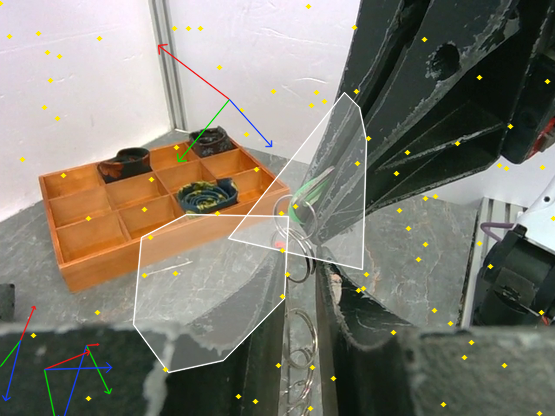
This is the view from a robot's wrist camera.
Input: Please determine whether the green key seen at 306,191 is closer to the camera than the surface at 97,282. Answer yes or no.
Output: Yes.
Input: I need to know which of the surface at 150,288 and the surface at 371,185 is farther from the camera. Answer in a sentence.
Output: The surface at 150,288 sits farther back.
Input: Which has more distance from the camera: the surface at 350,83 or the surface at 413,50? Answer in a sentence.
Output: The surface at 350,83 sits farther back.
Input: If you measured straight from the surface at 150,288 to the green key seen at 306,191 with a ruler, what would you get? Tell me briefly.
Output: Close to 44.2 cm.
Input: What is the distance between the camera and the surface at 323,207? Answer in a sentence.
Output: That's 13.4 cm.
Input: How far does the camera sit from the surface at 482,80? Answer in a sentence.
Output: The depth is 11.5 cm.
